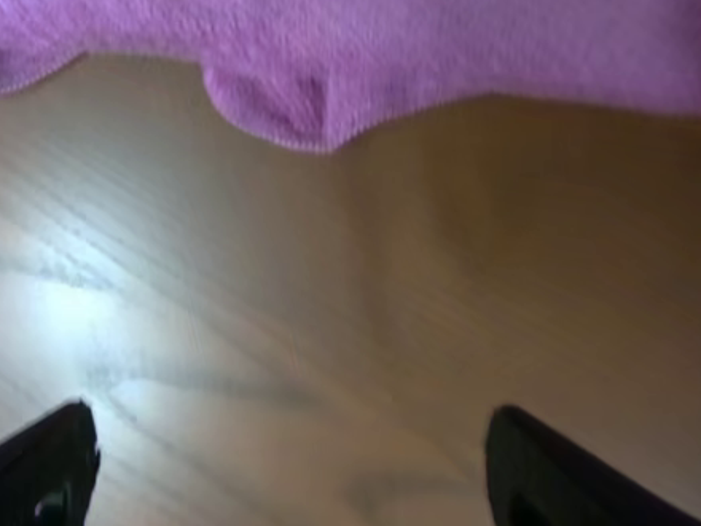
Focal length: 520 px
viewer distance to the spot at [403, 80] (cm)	20.5
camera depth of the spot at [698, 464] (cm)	26.1
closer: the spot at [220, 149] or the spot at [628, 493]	spot at [628, 493]
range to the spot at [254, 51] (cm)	20.6
